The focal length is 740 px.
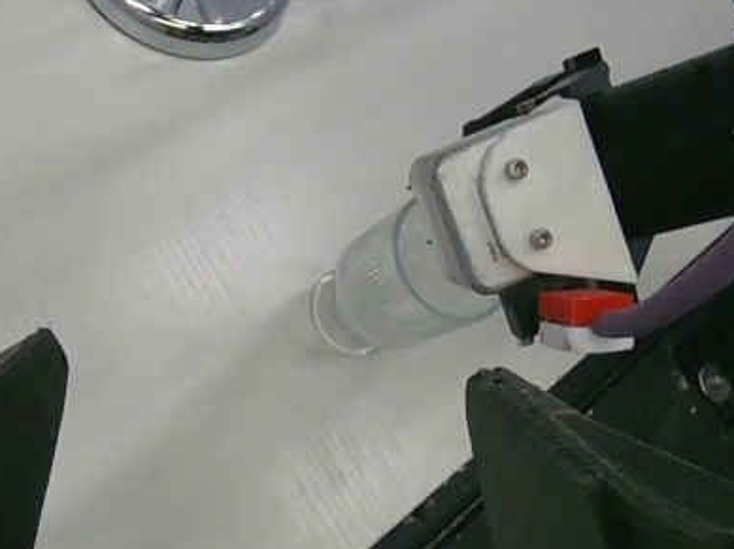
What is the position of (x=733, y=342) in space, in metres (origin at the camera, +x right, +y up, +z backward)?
(0.280, -0.053, -0.592)

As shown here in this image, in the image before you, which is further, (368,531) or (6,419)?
(368,531)

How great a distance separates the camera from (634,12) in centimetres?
66.8

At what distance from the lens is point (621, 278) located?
8.13 inches

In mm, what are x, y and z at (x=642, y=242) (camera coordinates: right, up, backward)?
(101, 12, -283)

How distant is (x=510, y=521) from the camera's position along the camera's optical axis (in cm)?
12.5

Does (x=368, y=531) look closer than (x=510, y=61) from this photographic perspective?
Yes

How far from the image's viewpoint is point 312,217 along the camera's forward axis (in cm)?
46.0

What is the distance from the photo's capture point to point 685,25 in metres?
0.697

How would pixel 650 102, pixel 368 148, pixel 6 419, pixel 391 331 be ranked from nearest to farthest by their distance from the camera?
pixel 6 419 < pixel 650 102 < pixel 391 331 < pixel 368 148

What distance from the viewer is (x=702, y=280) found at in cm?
17.3

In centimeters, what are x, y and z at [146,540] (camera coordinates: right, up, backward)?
(-11.1, -13.5, -36.1)

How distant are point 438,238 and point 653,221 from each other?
3.78 inches

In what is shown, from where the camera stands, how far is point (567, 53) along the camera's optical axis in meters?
0.612

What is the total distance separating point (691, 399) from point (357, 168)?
0.991ft

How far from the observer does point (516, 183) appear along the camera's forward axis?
0.199 metres

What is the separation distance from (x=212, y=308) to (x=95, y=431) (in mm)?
93

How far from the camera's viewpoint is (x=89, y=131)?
410mm

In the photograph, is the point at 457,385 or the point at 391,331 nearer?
the point at 391,331

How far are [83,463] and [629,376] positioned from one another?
378 millimetres

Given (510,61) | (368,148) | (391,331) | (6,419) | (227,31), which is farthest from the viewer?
(510,61)

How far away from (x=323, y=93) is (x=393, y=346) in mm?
185

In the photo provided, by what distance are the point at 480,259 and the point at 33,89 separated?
12.31 inches
